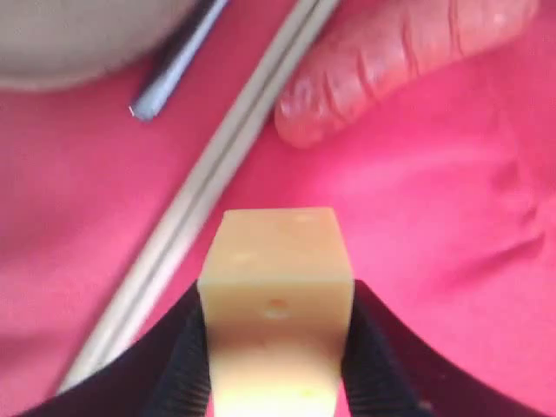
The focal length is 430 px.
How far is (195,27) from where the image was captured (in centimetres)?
17.0

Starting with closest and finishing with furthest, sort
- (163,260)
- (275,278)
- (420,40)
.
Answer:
(275,278)
(420,40)
(163,260)

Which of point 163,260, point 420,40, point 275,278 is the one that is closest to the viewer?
point 275,278

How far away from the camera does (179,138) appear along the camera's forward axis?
167mm

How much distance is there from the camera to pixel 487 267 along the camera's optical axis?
5.77 inches

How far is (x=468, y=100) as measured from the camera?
6.11 inches

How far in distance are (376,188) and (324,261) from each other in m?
0.07

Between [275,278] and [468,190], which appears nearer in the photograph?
[275,278]

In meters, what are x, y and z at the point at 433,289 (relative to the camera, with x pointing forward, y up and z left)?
(0.148, -0.034, -0.054)

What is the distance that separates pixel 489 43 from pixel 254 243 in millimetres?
108

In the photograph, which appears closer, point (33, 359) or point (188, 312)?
point (188, 312)

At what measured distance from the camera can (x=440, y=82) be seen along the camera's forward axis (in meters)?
0.16

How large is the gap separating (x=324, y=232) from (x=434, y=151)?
0.07m

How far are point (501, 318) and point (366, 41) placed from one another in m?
0.10

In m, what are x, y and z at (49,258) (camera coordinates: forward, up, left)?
(0.167, -0.026, 0.088)

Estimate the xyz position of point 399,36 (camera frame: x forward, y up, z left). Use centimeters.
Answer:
(13.8, 5.0, -3.9)

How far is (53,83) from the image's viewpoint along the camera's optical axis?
16.1 centimetres

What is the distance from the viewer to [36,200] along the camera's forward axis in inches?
6.73

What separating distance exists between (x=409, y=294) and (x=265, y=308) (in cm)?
7.5

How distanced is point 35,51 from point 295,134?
0.11 meters

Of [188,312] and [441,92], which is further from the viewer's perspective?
[441,92]

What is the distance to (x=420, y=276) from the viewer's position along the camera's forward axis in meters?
0.15

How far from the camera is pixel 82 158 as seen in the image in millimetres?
171
